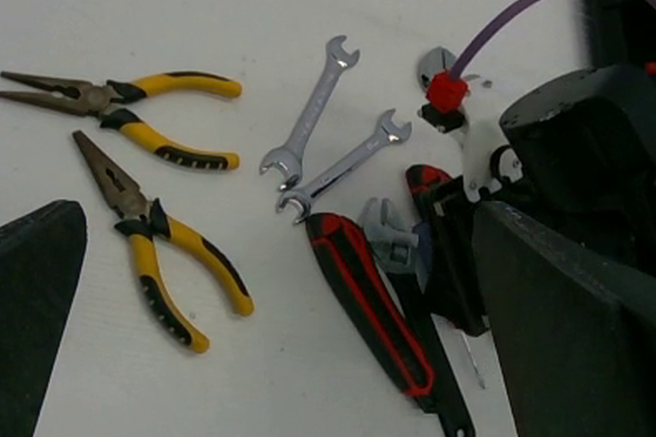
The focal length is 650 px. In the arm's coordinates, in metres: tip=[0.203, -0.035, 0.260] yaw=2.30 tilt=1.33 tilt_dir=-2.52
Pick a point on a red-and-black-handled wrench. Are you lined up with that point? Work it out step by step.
Red-and-black-handled wrench: at (374, 303)
Where the gripper would land if it went straight down: (100, 349)
Offset right in the image ~ 0.181 m
Offset up in the image ~ 0.037 m
Image right, in the arm's axes = (cos(yaw), sin(yaw)) = (cos(2.30), sin(2.30)) = (-0.666, 0.746)
Image up, in the arm's axes = (-sin(yaw), cos(yaw)) = (-0.746, -0.666)
Move = offset right * image right + offset up * image up = 0.181 * (-0.666, 0.746) + 0.037 * (-0.746, -0.666) = (-0.148, 0.110) m
New position = tip + move = (0.203, -0.035) + (-0.148, 0.110) = (0.055, 0.075) m
Length of the move = sqrt((-0.148)**2 + 0.110**2) = 0.184 m
Lined up (within 0.02 m)? 0.184 >= 0.02, so no
